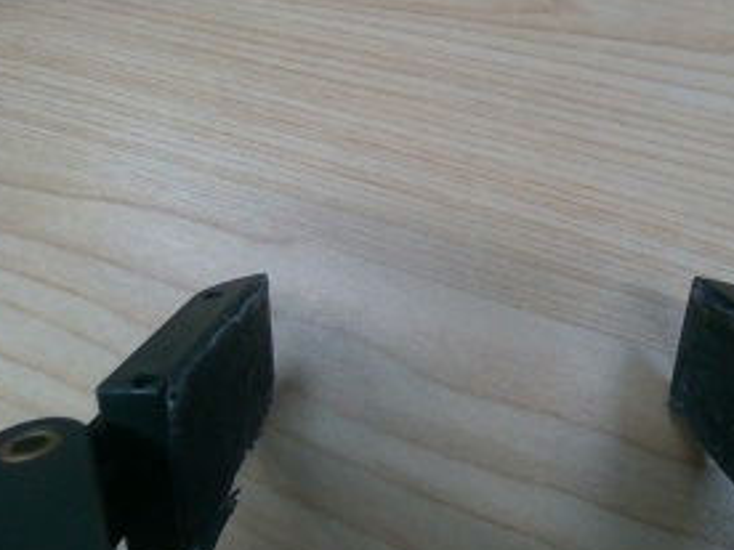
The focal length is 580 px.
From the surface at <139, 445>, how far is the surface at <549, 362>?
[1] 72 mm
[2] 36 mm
1
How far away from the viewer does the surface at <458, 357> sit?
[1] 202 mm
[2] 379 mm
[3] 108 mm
3
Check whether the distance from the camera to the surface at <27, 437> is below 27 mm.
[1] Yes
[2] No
2
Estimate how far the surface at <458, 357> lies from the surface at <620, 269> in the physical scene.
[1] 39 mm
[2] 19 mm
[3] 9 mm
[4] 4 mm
1
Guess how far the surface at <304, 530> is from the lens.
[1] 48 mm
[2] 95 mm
2
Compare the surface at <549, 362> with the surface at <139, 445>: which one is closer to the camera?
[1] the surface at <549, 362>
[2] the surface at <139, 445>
2
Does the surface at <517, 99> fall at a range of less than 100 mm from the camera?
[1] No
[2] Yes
1
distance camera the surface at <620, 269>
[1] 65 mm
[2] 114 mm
2
